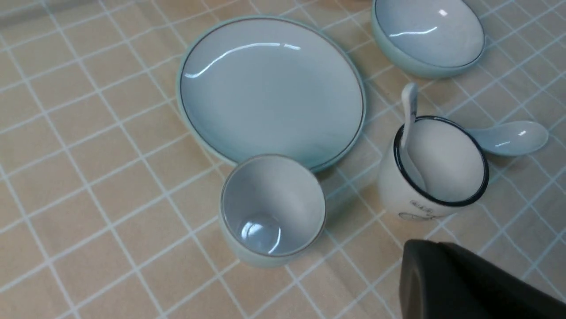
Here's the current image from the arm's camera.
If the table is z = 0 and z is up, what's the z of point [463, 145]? It's 0.070 meters up.
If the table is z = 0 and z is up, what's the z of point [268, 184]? It's 0.046 meters up.
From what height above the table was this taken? It's 0.318 meters up.
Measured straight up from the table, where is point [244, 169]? Its height is 0.072 meters.
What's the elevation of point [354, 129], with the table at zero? Its height is 0.017 meters.
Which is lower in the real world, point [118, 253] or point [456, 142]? It's point [118, 253].
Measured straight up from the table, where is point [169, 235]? It's 0.000 meters up.
